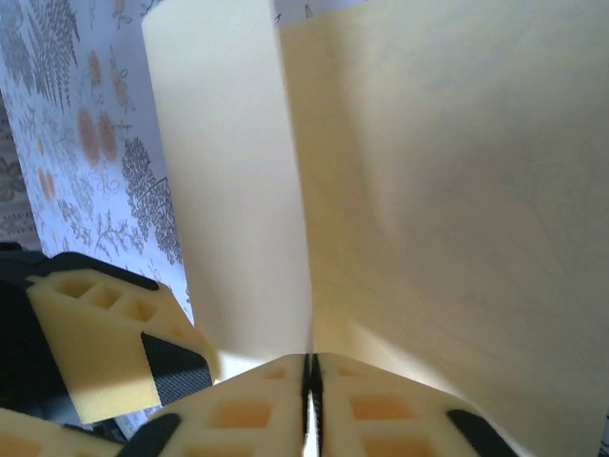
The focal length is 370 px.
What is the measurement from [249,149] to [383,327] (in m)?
0.062

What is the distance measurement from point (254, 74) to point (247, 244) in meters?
0.048

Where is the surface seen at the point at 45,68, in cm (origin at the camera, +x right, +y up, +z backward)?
(-21.2, 13.0, -29.8)

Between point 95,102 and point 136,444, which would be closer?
point 136,444

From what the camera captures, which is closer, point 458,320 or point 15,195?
point 458,320

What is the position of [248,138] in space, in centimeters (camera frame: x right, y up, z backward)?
(-1.7, 2.6, -10.6)

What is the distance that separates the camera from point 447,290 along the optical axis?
85mm

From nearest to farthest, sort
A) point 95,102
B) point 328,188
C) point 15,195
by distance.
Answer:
point 328,188, point 95,102, point 15,195

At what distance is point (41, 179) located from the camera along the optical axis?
1.381ft

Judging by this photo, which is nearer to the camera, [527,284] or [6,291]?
[527,284]

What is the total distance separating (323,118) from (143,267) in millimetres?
180

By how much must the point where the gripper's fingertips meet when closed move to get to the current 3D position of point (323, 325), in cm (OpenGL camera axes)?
(0.4, 0.5, -2.6)

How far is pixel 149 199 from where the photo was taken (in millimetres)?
200

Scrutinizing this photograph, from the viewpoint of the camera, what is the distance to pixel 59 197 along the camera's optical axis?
37.0cm

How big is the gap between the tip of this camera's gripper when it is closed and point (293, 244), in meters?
0.035

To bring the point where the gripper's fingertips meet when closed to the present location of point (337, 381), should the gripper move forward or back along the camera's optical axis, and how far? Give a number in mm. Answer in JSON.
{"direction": "back", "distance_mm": 20}

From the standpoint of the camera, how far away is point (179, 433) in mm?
57

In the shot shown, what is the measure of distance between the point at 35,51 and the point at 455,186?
370mm

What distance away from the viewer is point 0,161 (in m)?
0.544

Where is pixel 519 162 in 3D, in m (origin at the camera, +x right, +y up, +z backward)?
(0.039, 0.012, -0.068)

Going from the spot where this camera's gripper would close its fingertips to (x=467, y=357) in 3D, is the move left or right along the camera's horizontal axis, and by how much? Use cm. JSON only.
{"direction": "right", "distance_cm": 3.6}

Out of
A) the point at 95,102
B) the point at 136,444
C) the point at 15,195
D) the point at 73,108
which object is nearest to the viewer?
the point at 136,444

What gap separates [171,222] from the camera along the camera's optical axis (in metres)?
0.186

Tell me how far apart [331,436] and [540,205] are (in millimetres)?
54

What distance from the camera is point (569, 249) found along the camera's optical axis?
66 millimetres

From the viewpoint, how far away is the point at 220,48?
0.104 metres

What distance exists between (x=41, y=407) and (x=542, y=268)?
161 millimetres
